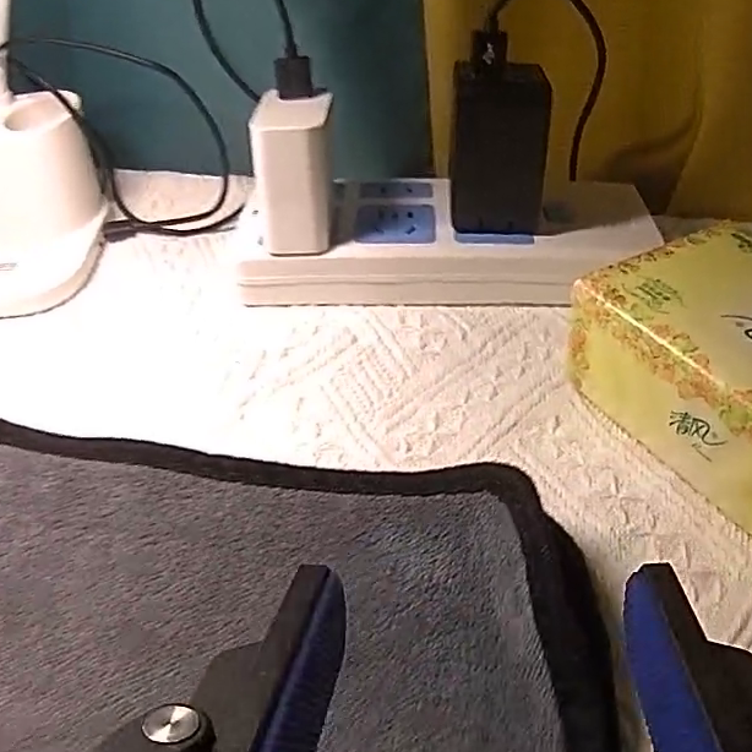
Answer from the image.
If a divider is placed between the power strip and the white charger at x=289, y=172, on which side of it in the image does the power strip end up, right or left?
A. left
B. right
B.
If we keep only the pixel columns to the right of the white charger at x=289, y=172's center, is the power strip's center kept?
A. no
B. yes
B.
